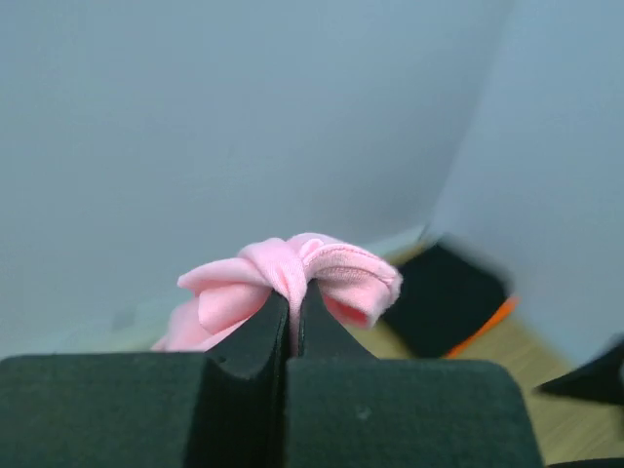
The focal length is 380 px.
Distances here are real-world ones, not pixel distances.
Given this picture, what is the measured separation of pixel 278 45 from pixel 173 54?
13.0 cm

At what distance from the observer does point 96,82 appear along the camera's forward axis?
0.386m

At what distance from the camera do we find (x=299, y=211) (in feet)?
2.207

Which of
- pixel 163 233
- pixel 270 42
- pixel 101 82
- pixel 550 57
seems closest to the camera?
pixel 101 82

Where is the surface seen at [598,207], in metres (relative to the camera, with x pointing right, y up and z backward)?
(0.476, 0.054, -0.634)

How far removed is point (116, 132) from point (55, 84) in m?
0.072

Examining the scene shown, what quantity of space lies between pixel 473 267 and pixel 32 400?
97.1 cm

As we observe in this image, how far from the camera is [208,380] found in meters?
0.038

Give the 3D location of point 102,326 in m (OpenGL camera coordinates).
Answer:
(-0.326, -0.133, -0.581)

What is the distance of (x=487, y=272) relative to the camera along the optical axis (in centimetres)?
85.1

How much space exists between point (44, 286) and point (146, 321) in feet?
0.562

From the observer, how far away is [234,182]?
0.560 m

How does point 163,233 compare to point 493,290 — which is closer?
point 163,233

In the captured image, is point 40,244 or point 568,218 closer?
point 40,244

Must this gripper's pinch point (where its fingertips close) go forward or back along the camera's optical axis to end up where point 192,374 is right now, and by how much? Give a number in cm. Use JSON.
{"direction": "back", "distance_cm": 11.4}

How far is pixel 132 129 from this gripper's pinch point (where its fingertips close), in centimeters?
37.6

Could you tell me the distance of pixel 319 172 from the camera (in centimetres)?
64.2

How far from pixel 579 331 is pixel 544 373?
105 millimetres

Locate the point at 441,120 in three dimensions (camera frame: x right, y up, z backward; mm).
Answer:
(245, 231, -737)

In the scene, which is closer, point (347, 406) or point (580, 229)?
point (347, 406)

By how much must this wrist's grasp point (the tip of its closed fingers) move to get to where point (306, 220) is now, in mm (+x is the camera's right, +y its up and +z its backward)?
(-9, 50, -547)

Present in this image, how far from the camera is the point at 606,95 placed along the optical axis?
1.919 ft

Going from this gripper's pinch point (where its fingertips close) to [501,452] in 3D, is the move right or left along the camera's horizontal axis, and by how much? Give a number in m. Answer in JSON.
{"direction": "right", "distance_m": 0.020}

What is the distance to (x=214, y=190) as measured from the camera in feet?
1.793

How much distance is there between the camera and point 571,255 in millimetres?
693

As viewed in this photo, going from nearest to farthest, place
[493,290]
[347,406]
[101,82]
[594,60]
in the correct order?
[347,406] < [101,82] < [594,60] < [493,290]

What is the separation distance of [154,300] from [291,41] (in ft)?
1.427
